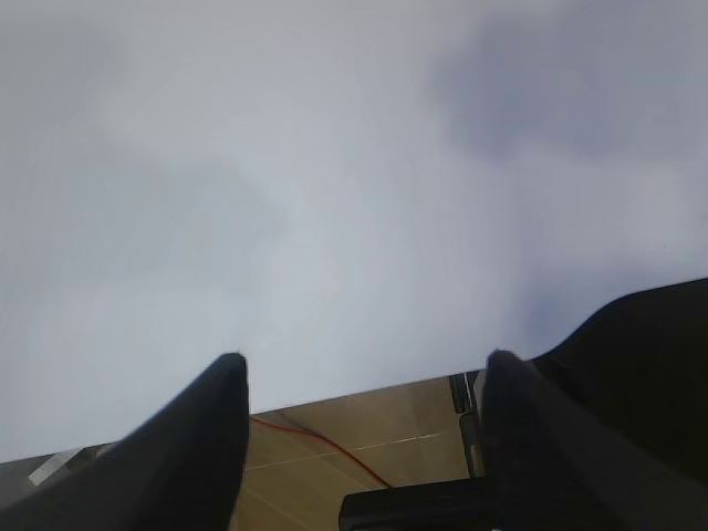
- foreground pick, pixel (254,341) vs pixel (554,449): pixel (554,449)
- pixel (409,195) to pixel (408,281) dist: 4.7 centimeters
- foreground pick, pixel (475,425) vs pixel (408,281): pixel (408,281)
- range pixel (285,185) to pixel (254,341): 9.0 centimeters
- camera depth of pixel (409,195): 29.0 centimeters
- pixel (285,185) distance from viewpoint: 29.7 centimeters
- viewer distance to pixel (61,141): 31.0 centimeters
